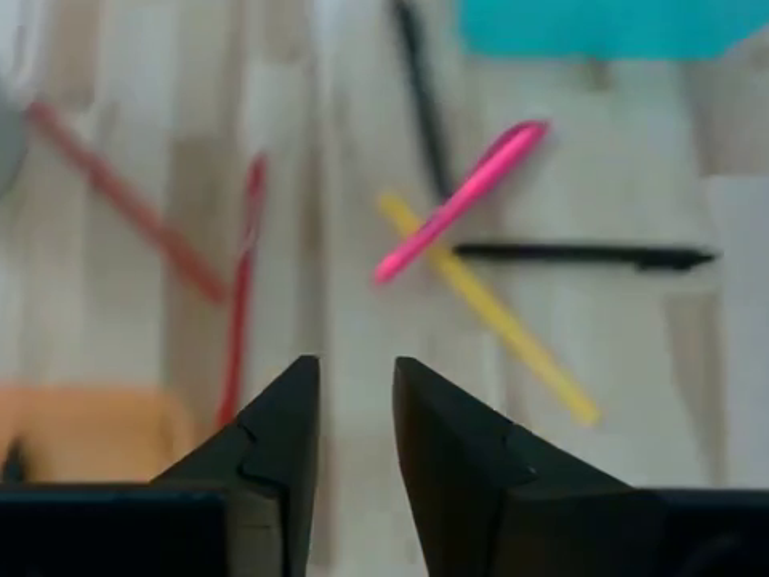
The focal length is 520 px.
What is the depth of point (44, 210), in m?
0.283
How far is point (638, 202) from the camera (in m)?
0.294
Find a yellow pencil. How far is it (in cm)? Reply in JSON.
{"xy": [497, 318], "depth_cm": 27.7}
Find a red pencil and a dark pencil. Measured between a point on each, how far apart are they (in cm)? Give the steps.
Red pencil: at (109, 183), depth ≈ 28.7 cm
Dark pencil: at (651, 257), depth ≈ 28.0 cm
Difference in the image plane ≈ 30.0 cm
Depth difference = 28.7 − 28.0 = 0.7 cm
Total distance = √(difference in the image plane² + depth difference²) = √(30.0² + 0.7²) = 30.0 cm
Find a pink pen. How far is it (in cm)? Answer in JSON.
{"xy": [518, 141], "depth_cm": 28.8}
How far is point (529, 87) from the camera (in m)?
0.309
